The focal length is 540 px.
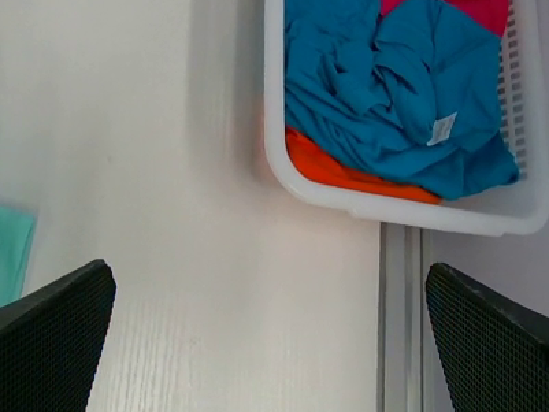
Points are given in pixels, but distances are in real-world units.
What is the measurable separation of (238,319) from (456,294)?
0.298 m

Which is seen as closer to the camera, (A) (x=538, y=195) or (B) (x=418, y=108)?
(B) (x=418, y=108)

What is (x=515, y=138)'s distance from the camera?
466mm

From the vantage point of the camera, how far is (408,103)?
0.407m

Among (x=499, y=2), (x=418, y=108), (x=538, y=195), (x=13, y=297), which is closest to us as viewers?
(x=13, y=297)

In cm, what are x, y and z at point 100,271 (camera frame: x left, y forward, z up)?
(4.4, 13.6, -1.7)

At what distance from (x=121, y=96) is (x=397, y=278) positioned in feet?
0.921

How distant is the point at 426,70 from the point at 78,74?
10.73 inches

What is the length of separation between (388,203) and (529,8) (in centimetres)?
26.4

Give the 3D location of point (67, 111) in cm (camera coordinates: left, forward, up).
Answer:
(14.6, 37.9, 6.7)

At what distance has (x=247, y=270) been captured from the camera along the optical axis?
0.415 metres

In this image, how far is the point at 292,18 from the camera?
40.7 cm

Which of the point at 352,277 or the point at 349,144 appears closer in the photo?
the point at 349,144

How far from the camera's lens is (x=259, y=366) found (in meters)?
0.405

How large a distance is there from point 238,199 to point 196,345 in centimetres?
11.5

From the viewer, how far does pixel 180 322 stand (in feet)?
1.264

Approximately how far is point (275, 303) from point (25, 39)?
0.266 metres

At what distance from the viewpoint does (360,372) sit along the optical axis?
441 mm

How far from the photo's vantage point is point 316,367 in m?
0.425

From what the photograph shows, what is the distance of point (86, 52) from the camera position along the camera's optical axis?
392mm

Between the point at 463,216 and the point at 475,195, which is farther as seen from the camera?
the point at 475,195

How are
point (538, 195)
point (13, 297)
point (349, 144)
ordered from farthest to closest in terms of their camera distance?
point (538, 195)
point (349, 144)
point (13, 297)

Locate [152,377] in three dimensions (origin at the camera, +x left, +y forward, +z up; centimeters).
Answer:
(8.4, 37.0, -11.8)
